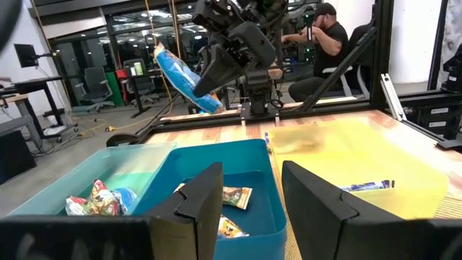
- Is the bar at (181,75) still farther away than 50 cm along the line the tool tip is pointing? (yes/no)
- No.
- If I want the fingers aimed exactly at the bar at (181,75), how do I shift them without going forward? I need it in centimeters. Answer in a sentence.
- You'd go 8.5 cm to the left and 1.7 cm up.
